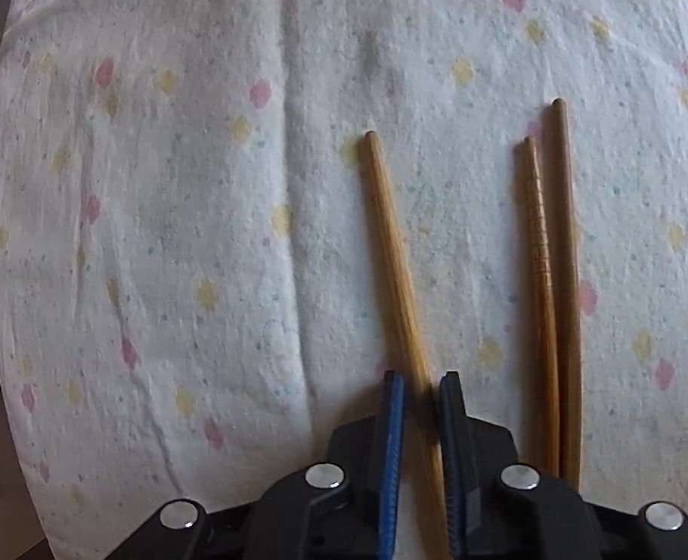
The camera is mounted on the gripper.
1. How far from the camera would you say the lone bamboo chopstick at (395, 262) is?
0.130 meters
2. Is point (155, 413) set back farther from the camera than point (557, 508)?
Yes
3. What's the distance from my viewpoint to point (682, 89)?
0.116 meters
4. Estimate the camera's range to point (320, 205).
0.133 meters
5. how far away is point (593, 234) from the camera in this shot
0.122 meters
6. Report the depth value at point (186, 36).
0.140 meters
